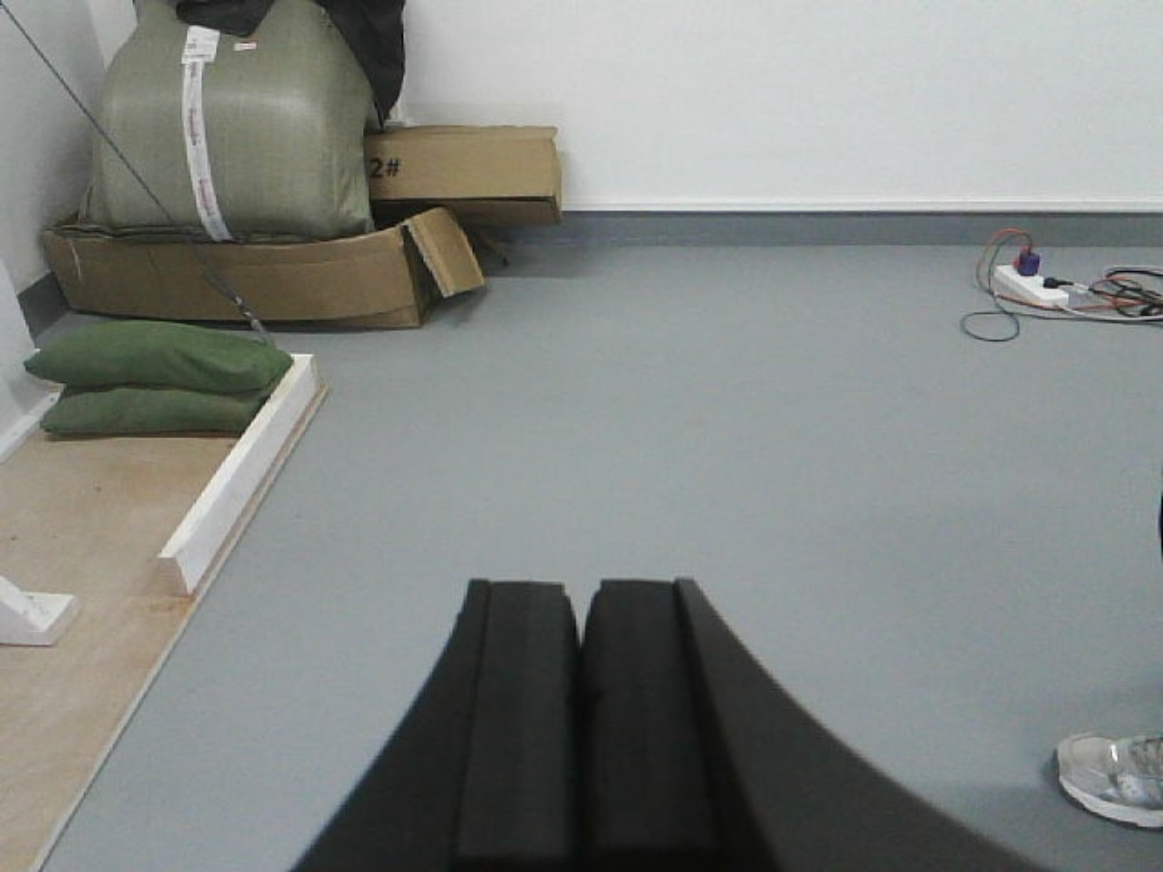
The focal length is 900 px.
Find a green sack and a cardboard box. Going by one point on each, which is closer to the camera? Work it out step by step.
Green sack: at (115, 353), depth ≈ 175.9 cm
Cardboard box: at (491, 173), depth ≈ 229.5 cm
Compare the depths: 175.9 < 229.5
Closer to the camera: green sack
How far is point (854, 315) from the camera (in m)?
2.247
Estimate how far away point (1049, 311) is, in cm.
223.2
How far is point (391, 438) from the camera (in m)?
1.817
